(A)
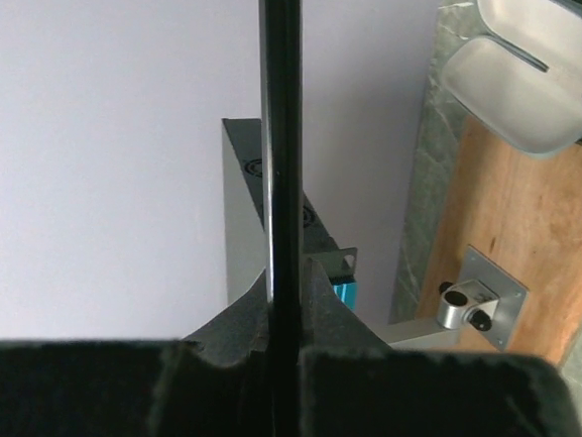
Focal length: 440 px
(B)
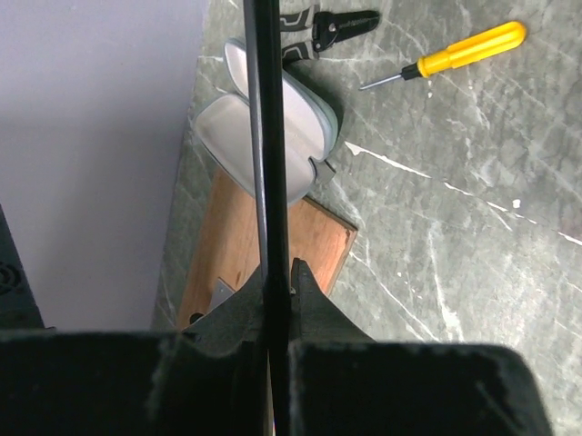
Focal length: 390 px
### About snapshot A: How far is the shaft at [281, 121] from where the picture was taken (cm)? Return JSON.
{"result_cm": 7.6}

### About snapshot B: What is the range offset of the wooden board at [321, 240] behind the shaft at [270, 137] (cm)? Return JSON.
{"result_cm": 35.0}

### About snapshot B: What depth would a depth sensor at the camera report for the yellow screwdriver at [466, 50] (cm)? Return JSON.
{"result_cm": 31.3}

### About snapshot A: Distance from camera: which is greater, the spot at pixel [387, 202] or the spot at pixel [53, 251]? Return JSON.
{"result": "spot at pixel [387, 202]"}

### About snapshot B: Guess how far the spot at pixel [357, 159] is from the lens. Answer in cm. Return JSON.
{"result_cm": 40.7}

